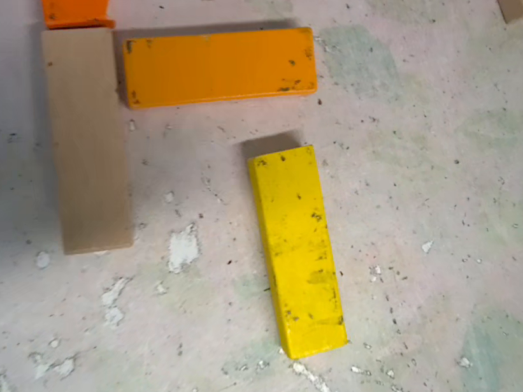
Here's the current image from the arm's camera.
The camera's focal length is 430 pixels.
(1) What's the camera's distance to the building blocks? No need to be exact. Tell me briefly.
Solution: Close to 19 cm.
(2) What's the real length of one of the building blocks, longest dimension? No need to be exact. Tell me briefly.
Solution: I make the building blocks about 9 cm.
